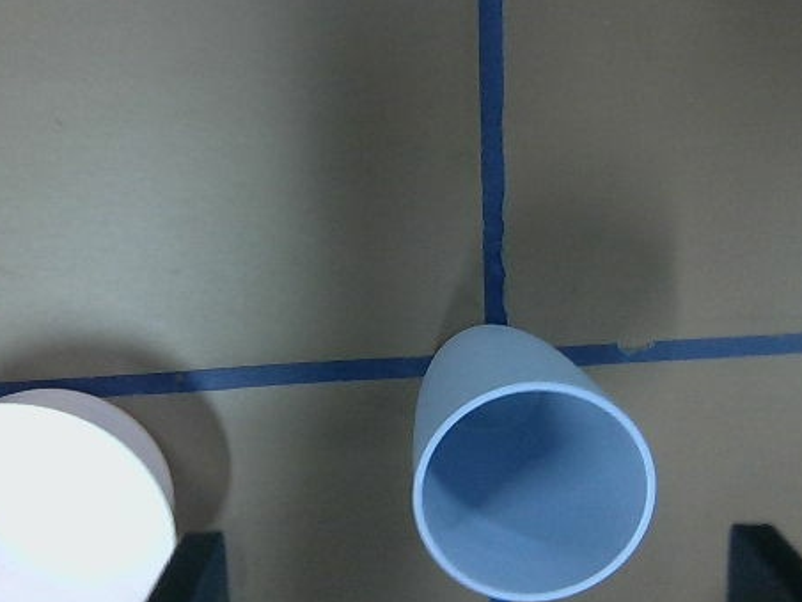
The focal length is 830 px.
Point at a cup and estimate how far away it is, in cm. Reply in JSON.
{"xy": [534, 471], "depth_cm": 33.6}
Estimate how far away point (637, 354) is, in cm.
36.5
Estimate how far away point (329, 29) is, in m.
0.324
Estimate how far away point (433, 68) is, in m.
0.330
